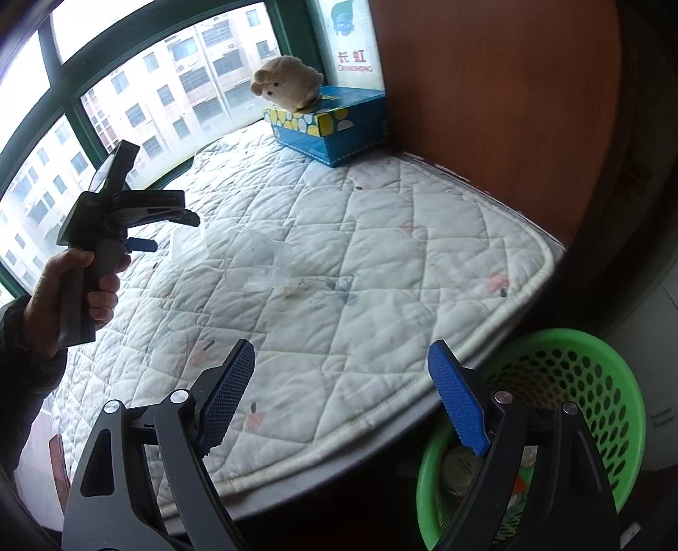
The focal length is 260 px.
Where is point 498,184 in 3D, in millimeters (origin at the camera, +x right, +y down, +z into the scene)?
(182, -104, 250)

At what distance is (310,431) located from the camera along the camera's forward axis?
16.1cm

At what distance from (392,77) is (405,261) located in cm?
25.8

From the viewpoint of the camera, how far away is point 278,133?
0.456 m

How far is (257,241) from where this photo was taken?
0.305 metres

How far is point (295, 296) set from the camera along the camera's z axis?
0.241 meters

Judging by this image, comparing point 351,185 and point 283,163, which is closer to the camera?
point 351,185

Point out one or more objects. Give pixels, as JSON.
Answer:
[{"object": "clear plastic cup", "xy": [259, 263]}, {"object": "green basket", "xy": [593, 382]}]

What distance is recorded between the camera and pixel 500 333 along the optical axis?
179mm

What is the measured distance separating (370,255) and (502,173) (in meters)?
0.179

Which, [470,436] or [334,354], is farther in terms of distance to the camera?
[334,354]

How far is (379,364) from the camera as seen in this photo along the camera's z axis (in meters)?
0.184

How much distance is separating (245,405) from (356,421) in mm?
92

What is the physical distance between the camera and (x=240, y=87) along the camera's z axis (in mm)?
559

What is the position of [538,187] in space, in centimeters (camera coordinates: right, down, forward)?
(20.3, -8.9, 20.1)

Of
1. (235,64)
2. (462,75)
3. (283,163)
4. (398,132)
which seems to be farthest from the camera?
(235,64)

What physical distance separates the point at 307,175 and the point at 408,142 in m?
0.161

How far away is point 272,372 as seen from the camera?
198mm
